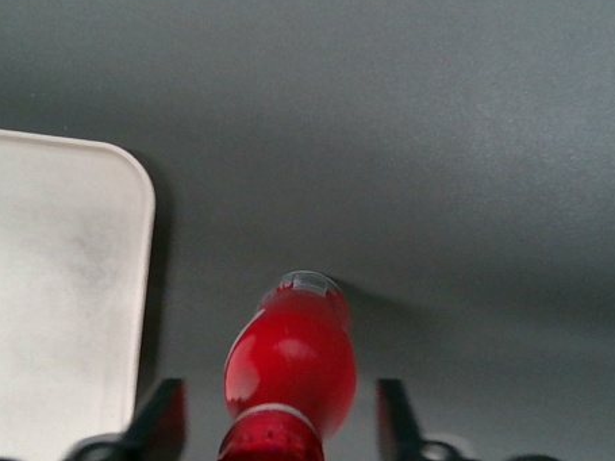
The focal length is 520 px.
Q1. Does the bottle at column 289, row 372 fall at a range of less than 10 cm from the camera?
A1. no

Q2. More than 20 cm between the camera and the surface at column 152, row 73?
A2. yes

Q3. How far off is the surface at column 138, row 296 from whoever took this picture?
A3. about 30.6 cm

Q4. Distance of the bottle at column 289, row 372 relative to the surface at column 152, row 73?
A4. about 20.9 cm

Q5. Find the depth of the surface at column 219, row 318.
A5. about 31.1 cm

Q6. How far is the surface at column 535, row 292 from where the picture was taken?
A6. about 30.7 cm

Q7. Less than 50 cm between the lens and the surface at column 439, row 56?
A7. yes

